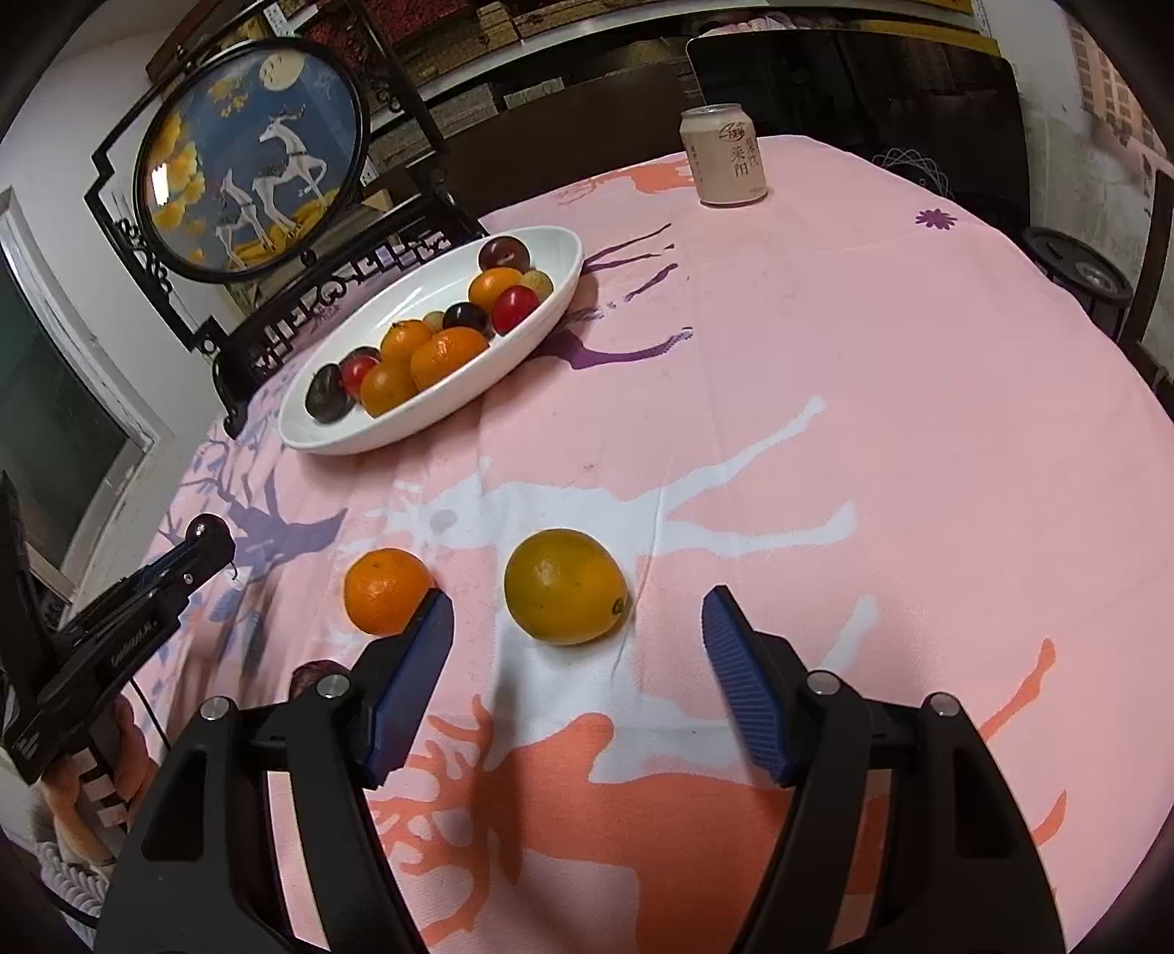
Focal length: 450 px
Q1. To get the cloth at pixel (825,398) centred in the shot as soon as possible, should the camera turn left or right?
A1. right

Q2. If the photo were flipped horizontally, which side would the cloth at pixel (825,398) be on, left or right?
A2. left

